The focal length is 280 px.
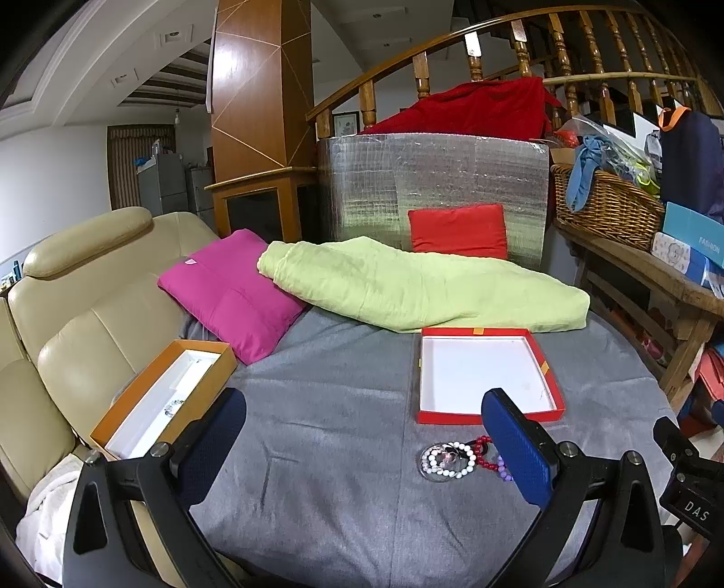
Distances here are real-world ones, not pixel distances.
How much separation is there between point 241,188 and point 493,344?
1.09m

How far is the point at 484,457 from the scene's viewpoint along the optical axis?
34.8 cm

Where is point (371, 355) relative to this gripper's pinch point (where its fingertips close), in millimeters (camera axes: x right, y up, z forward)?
(23, -65, 480)

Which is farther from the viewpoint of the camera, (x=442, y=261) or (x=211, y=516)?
(x=442, y=261)

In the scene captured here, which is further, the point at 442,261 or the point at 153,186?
the point at 153,186

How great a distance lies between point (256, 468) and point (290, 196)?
0.96 metres

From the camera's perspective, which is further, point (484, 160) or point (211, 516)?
point (484, 160)

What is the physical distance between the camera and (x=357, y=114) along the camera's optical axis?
145.16 inches

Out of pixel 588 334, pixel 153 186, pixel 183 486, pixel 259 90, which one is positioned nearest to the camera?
pixel 183 486

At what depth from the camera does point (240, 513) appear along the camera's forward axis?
29.2cm

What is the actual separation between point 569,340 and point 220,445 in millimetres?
781

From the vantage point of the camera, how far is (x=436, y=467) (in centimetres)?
34.4

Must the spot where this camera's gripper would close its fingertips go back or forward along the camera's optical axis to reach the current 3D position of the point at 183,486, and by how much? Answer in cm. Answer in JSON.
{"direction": "back", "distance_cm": 7.4}

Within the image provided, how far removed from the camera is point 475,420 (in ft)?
1.32

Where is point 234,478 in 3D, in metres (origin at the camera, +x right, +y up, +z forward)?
(-0.199, -0.263, 0.345)

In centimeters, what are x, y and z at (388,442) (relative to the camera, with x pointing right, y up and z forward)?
(4.1, -20.7, 40.2)

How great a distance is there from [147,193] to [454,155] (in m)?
4.46

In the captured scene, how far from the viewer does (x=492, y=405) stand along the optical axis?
0.327ft

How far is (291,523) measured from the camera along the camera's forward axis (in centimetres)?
28.8

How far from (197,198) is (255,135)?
3.83 metres

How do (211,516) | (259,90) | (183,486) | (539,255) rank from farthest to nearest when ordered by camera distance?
(539,255)
(259,90)
(211,516)
(183,486)

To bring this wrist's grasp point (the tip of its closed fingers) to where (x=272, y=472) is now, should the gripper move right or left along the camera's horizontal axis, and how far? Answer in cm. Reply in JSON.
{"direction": "left", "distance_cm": 13.7}

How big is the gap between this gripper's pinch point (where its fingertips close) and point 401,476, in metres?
0.30

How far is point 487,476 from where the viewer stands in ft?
1.05

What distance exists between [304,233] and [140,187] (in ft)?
13.59

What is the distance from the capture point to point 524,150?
34.22 inches

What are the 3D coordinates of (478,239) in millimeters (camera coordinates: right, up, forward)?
(475, 290, 1039)
